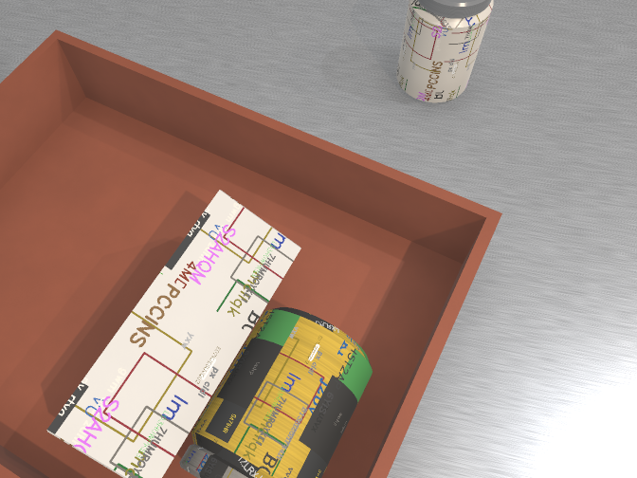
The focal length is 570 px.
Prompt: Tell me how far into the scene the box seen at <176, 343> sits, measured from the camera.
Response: approx. 34.9 cm

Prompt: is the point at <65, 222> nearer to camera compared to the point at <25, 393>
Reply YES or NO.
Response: NO

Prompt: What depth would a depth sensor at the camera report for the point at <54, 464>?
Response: approx. 38.8 cm

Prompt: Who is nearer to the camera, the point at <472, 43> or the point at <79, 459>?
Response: the point at <79, 459>

